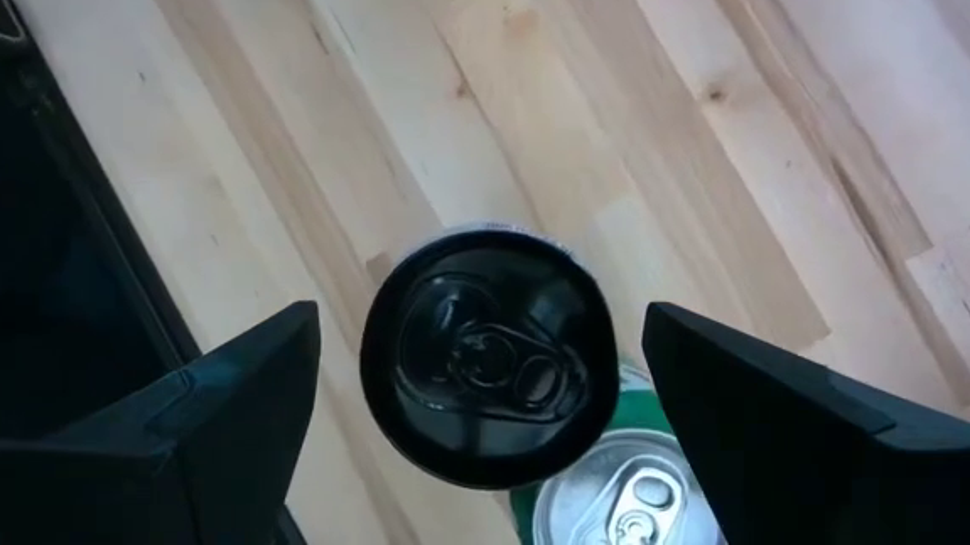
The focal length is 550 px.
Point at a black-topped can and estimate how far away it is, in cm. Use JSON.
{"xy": [490, 356], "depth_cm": 12.1}
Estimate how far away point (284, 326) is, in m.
0.092
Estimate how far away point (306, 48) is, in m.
0.277
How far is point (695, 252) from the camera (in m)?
0.264
